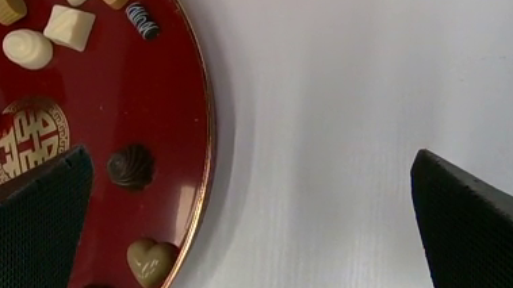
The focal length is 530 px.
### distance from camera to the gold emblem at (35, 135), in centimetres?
Looks like 36.4 cm.

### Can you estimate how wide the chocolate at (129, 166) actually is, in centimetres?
About 2.7 cm, judging by the image.

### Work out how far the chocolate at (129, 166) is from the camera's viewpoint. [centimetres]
Approximately 31.8 cm.

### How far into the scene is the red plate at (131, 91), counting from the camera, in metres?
Its depth is about 0.344 m.

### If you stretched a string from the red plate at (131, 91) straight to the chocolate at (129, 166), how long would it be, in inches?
Roughly 2.1 in.

